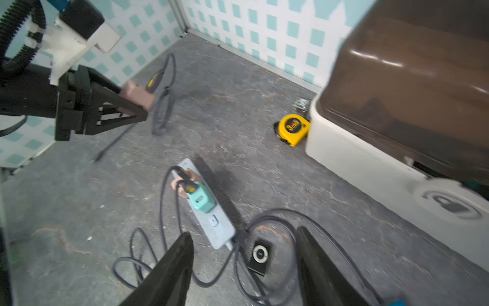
Lateral offset, tool tip to the yellow tape measure at (x=293, y=128)? Use centimetres. Leave out the unit. Positive means right.

+10.1

Distance between end-effector fingertips and the grey power strip at (x=220, y=233)? Use centimetres. Leave out the unit.

19.2

Tell me whether the jaws would still fall short of the yellow tape measure at (x=293, y=128) once pushed 17 cm along their axis. Reply YES or NO.

YES.

